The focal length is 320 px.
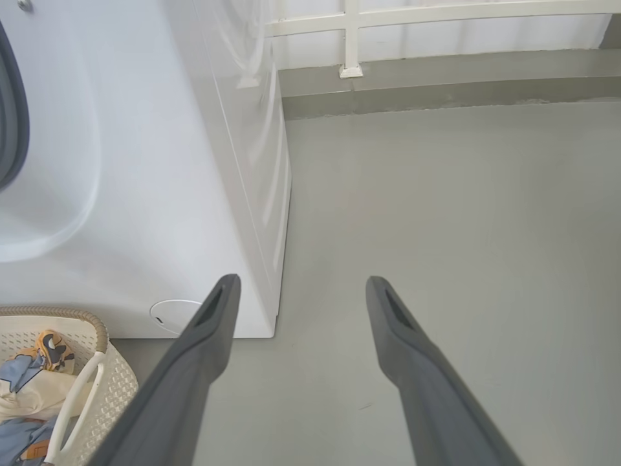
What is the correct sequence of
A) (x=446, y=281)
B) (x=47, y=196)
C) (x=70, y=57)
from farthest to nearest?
1. (x=446, y=281)
2. (x=47, y=196)
3. (x=70, y=57)

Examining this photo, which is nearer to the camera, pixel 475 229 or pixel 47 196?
pixel 47 196

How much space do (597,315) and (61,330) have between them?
0.77 metres

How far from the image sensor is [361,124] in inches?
35.71

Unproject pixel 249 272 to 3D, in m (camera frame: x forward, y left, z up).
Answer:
(0.359, 0.069, -0.045)

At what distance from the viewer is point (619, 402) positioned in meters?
0.40

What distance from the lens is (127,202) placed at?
28.3 centimetres

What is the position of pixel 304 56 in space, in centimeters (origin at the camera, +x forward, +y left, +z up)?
(100.6, 1.9, 56.1)

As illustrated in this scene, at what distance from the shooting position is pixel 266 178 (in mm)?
452

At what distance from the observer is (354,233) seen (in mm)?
632

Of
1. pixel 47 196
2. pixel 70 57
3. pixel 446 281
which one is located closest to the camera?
pixel 70 57

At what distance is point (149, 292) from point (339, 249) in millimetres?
340

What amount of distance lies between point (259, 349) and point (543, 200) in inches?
24.25

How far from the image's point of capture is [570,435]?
381 millimetres

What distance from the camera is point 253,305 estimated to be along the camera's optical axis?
0.41 meters

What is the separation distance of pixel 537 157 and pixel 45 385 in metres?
1.00

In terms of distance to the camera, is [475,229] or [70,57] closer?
[70,57]

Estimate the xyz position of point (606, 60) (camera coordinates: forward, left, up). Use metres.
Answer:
(0.928, -0.867, 0.505)

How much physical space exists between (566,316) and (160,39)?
23.96 inches

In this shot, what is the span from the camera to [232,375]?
460 millimetres

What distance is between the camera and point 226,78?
0.29 metres

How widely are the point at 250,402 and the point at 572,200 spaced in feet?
2.29
